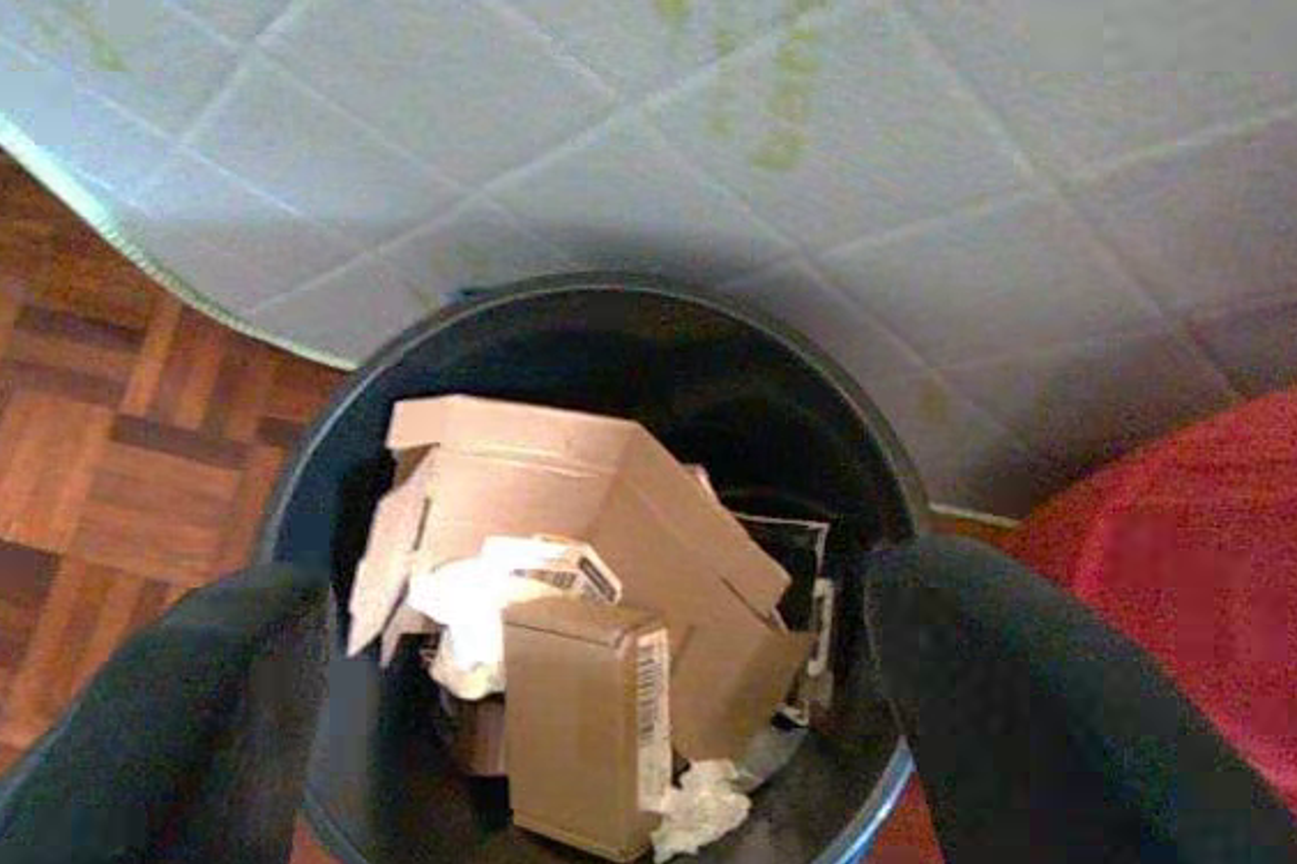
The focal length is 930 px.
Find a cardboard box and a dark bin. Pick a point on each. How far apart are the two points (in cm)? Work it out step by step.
Cardboard box: pixel (590, 756), depth ≈ 50.5 cm
Dark bin: pixel (738, 395), depth ≈ 45.2 cm
Gap in the image plane ≈ 20.0 cm
Depth gap = 50.5 - 45.2 = 5.3 cm
Distance = √(gap in the image plane² + depth gap²) = √(20.0² + 5.3²) = 20.7 cm
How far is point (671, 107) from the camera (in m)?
0.333
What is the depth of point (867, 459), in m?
0.402
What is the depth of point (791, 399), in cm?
42.6
